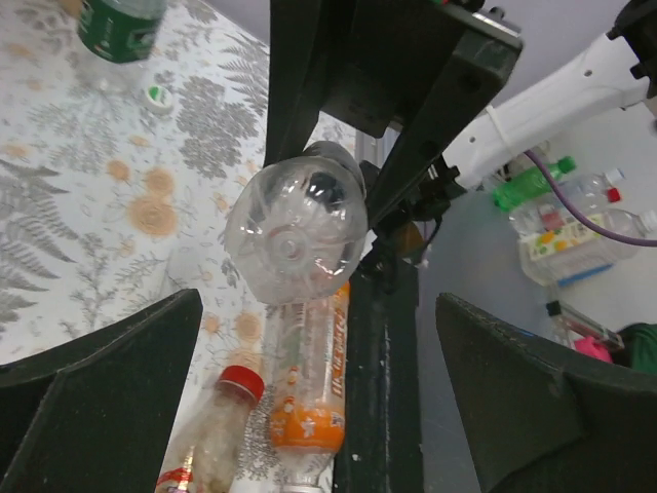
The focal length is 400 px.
Assuming x increases rightward, does the small white loose cap at [156, 97] have a smaller x-coordinate than the image's centre pixel?
Yes
Reading the objects left to right like words in a sentence, does the orange bottle at [308, 401] come after or before the green-labelled bottle at [121, 26]?
After
If the green-labelled bottle at [121, 26] stays put and the red cap at [238, 381] is nudged so they touch, which way is the red cap at [238, 381] nudged, right or left, as the camera sees it?
Left
If the robot must leave behind whichever item appears nearer the top of the photo, which of the small white loose cap at [156, 97] or the red cap at [238, 381] does it take?
The red cap
If sunlight bounced off a mirror at the orange bottle at [308, 401] and landed on the small white loose cap at [156, 97], which way in the frame would the reflected light travel, right or left?
Left
With y measured upward from the image's bottom edge, which of the red cap at [238, 381] or the small white loose cap at [156, 97] comes first when sorting by y descending?
The small white loose cap
